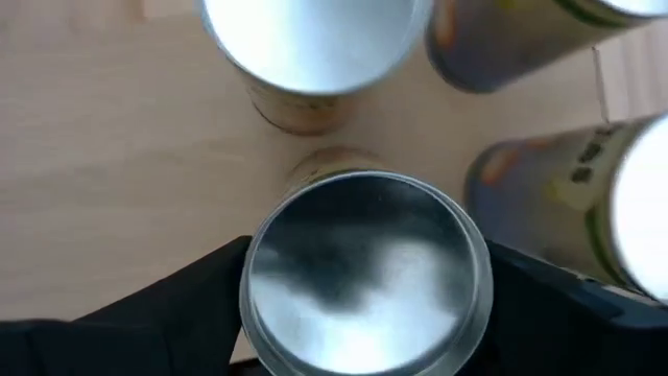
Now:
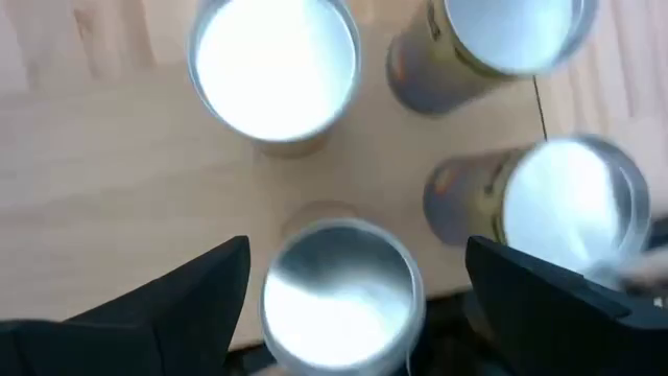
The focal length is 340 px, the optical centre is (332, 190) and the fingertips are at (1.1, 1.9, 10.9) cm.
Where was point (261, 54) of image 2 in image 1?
out of view
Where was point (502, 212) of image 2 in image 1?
[608, 203]
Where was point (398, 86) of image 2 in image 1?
[441, 54]
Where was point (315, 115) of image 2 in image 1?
[359, 70]
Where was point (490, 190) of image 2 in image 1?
[584, 175]
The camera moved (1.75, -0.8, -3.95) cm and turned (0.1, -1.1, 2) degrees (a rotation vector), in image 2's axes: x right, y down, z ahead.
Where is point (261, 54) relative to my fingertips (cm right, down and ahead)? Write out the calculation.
Same point in image 1: out of view, so can't triangulate
Estimated depth ≈ 12.8 cm
Right of the camera = (x − centre x) × depth / focal length = (261 − 332) × 12.8 / 340 = -2.7 cm
Down from the camera = (y − centre y) × depth / focal length = (54 − 190) × 12.8 / 340 = -5.1 cm
Offset = (right, down, depth) − fingertips = (-2.7, -5.1, 12.8) − (1.1, 1.9, 10.9) = (-3.8, -7.0, 1.9) cm
Between the fingers? no
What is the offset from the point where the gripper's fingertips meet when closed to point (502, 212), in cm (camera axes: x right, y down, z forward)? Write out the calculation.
Same point in image 1: (608, 203)
Lens distortion: small
With the camera's turn undone = (608, 203) rotated by (-0.1, 1.1, -2) degrees = (619, 194)
Parallax in x = 619 − 502 = 117 px
Pixels from centre = 619 − 332 = 287 px
Depth = (focal length × move right − pixels from centre × move ahead) / parallax = (340 × 1.75 − 287 × (-3.95)) / 117 = (595 − (-1133.65)) / 117 = 1728.65 / 117 = 14.8 cm
Right of the camera = (x − centre x) × depth / focal length = (502 − 332) × 14.8 / 340 = 7.4 cm
Down from the camera = (y − centre y) × depth / focal length = (212 − 190) × 14.8 / 340 = 1.0 cm
Offset = (right, down, depth) − fingertips = (7.4, 1.0, 14.8) − (1.1, 1.9, 10.9) = (6.3, -0.9, 3.9) cm
Between the fingers? no
